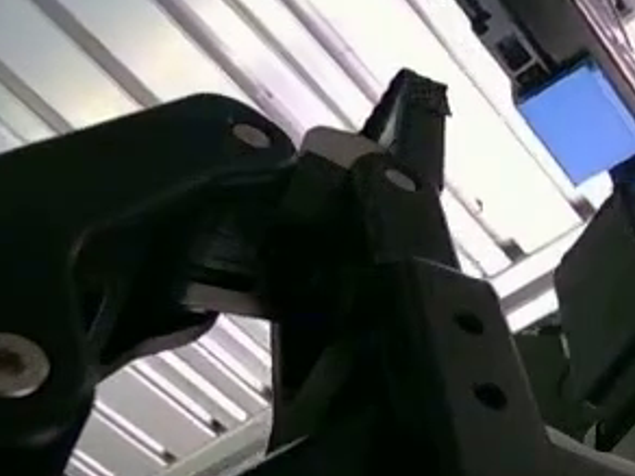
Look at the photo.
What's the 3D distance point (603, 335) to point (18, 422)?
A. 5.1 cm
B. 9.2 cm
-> B.
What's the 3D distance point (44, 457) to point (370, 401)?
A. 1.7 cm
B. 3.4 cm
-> B.
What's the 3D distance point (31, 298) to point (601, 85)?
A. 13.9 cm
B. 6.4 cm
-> A.
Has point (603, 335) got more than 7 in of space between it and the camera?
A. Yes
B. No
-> B.
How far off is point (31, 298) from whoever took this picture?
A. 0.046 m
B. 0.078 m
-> B.
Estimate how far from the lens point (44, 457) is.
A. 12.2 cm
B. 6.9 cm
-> B.
